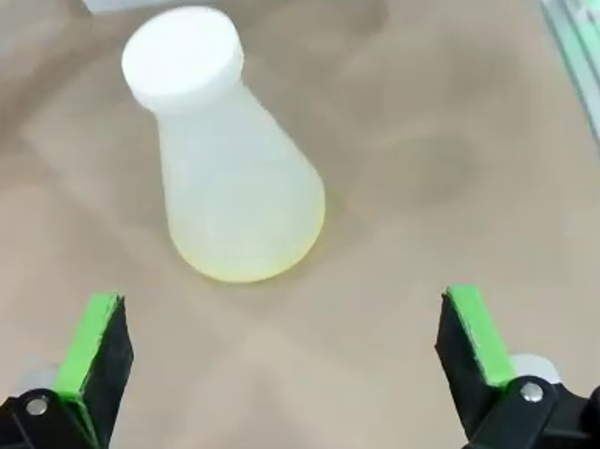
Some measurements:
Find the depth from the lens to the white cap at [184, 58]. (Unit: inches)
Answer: Depth: 9.1 inches.
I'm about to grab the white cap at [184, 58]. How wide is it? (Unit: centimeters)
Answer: I'd say 5.1 centimeters.
